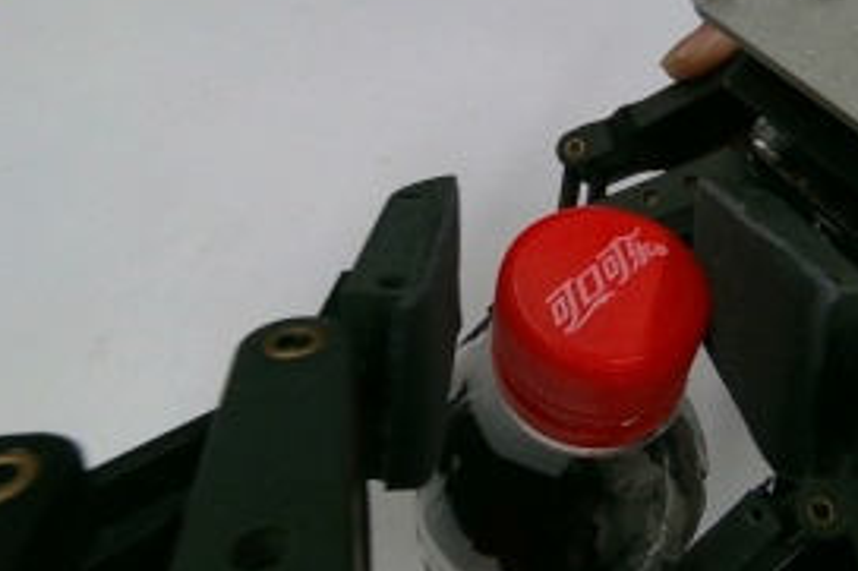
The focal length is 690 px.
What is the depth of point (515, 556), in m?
0.124
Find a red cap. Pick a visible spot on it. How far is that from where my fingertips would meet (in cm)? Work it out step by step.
Where the fingertips would meet: pixel (588, 272), depth ≈ 11.4 cm
Red cap: pixel (600, 304), depth ≈ 10.3 cm
Forward = object depth - fingertip depth = 10.3 - 11.4 = -1.1 cm
Right of the fingertips ≈ 0.1 cm
Down from the fingertips ≈ 0.4 cm
Straight-line distance = √(forward² + right² + down²) = √((-1.1)² + 0.1² + 0.4²) = 1.2 cm
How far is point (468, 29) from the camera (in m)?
0.417
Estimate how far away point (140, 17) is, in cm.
39.1
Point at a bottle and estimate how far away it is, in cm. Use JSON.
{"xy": [566, 490], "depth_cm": 11.9}
